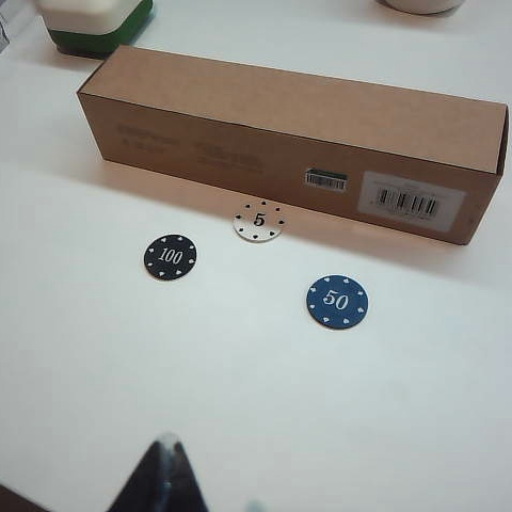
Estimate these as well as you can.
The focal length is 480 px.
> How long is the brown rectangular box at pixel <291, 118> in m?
Roughly 0.287m
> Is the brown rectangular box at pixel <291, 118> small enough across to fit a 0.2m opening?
Yes
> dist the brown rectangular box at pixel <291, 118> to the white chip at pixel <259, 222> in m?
Roughly 0.078m
